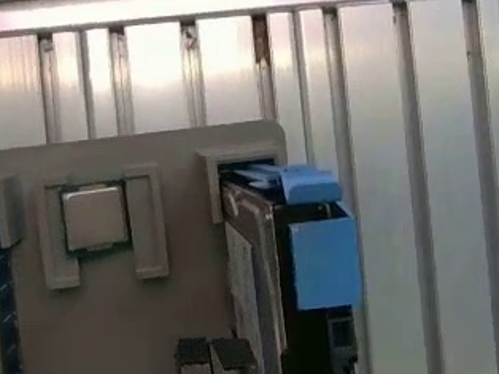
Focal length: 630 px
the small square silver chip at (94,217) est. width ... 3.1 cm
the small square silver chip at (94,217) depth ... 33.1 cm
